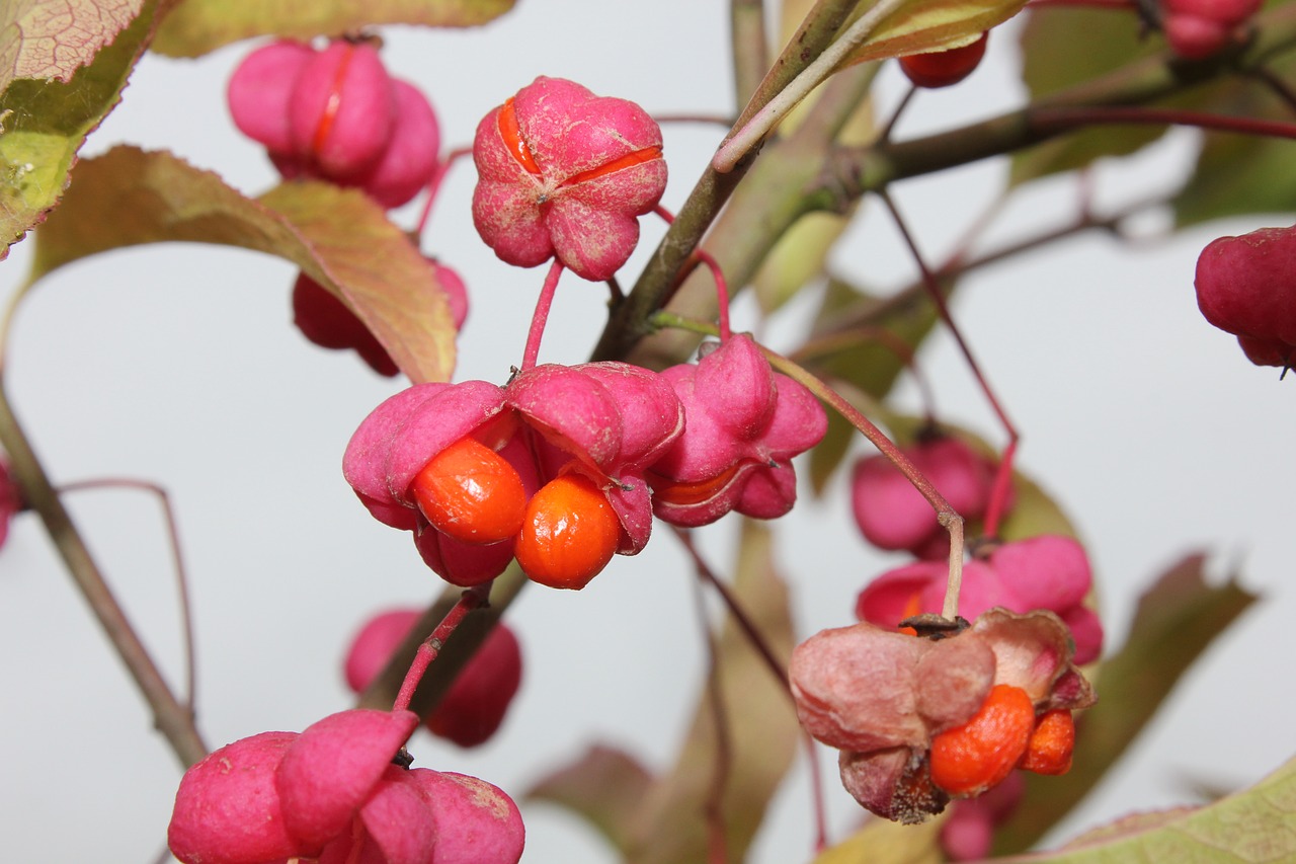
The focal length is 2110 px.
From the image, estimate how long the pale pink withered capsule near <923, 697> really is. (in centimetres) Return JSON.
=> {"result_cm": 1.4}
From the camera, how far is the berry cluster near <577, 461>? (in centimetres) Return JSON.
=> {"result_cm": 10.3}
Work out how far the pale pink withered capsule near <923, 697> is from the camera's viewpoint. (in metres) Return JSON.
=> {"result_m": 0.104}
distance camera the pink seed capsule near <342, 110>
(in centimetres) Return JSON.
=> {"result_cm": 13.8}
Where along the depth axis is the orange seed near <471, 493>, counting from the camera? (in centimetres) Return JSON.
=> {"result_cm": 10.0}
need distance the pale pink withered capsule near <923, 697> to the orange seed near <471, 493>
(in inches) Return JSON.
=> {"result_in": 1.0}
